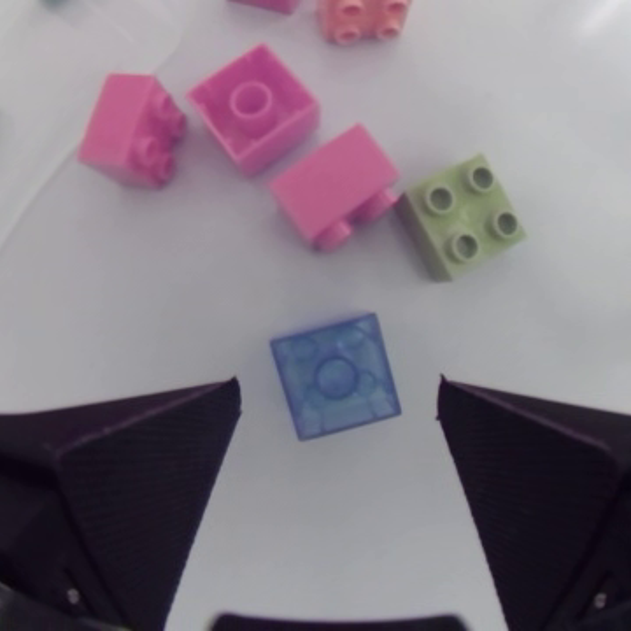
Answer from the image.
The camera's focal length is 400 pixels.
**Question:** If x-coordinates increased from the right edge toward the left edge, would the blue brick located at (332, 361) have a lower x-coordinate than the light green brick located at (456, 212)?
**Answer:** No.

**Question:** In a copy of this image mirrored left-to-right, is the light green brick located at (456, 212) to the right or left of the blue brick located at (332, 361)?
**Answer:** Left.

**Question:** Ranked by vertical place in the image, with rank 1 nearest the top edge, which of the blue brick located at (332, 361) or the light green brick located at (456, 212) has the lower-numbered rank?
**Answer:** The light green brick.

